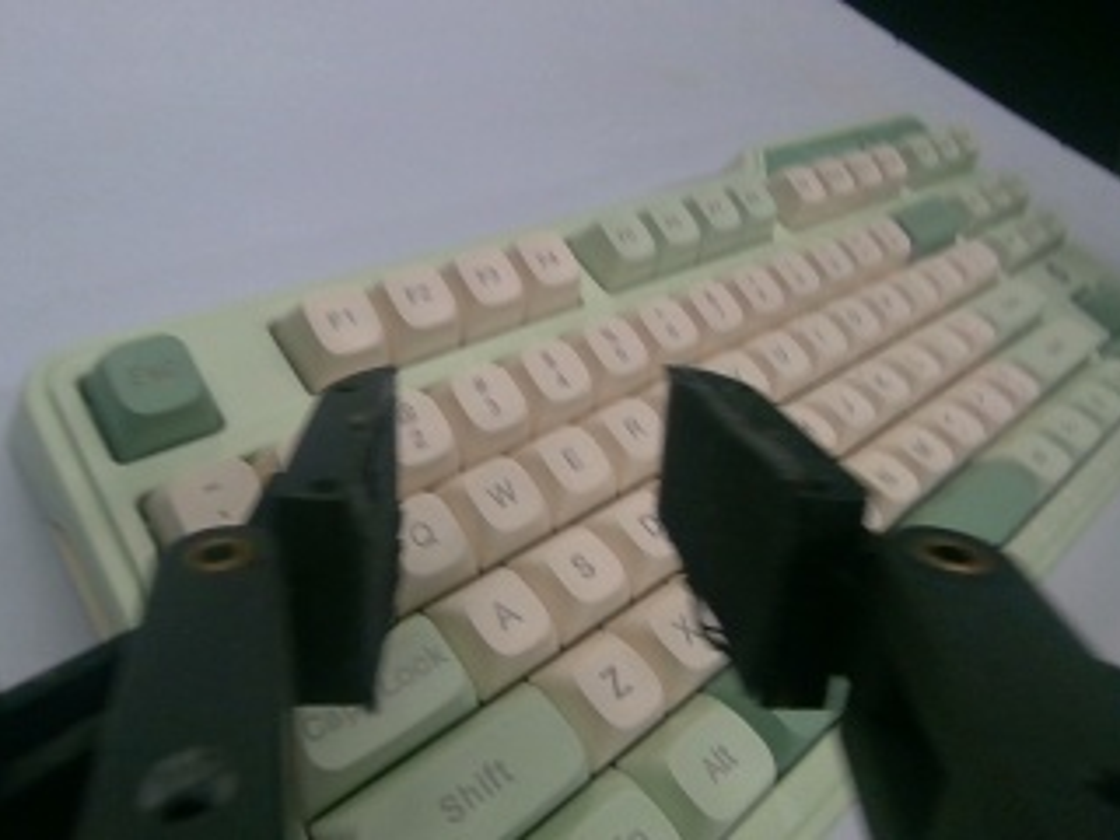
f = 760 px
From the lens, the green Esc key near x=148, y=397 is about 5 inches away.
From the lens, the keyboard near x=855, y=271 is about 9 inches away.
